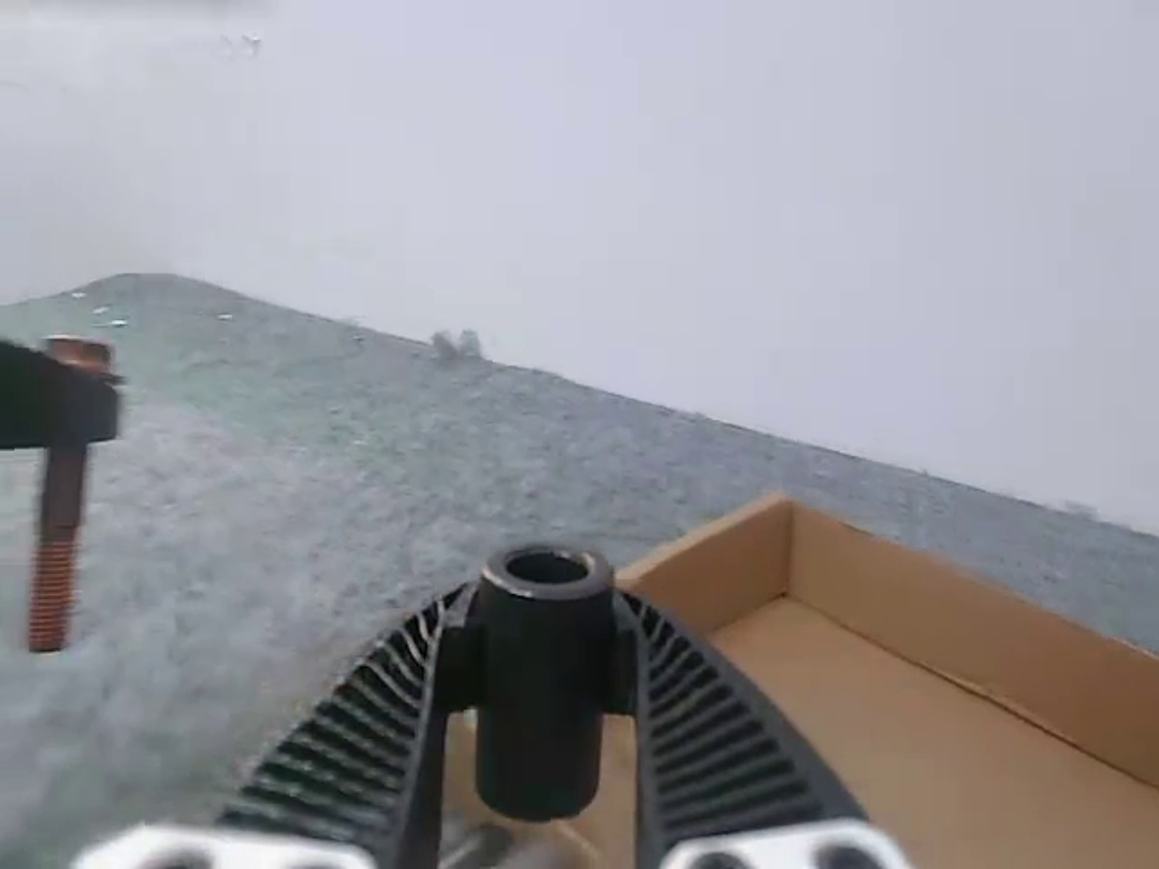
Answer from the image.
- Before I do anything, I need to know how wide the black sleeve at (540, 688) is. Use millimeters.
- 20 millimeters
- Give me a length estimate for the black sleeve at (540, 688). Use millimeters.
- 40 millimeters
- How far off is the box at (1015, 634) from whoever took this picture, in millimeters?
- 251 millimeters
